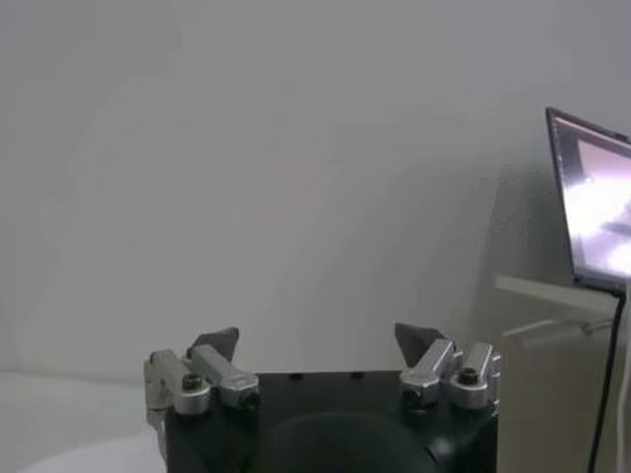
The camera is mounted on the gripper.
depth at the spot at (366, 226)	59.1 cm
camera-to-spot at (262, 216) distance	55.0 cm
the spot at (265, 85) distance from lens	53.7 cm
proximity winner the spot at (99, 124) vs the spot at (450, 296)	the spot at (99, 124)
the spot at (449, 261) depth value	62.9 cm
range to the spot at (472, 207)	63.6 cm
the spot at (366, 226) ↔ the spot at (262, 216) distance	14.6 cm
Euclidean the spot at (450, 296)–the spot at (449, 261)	5.2 cm
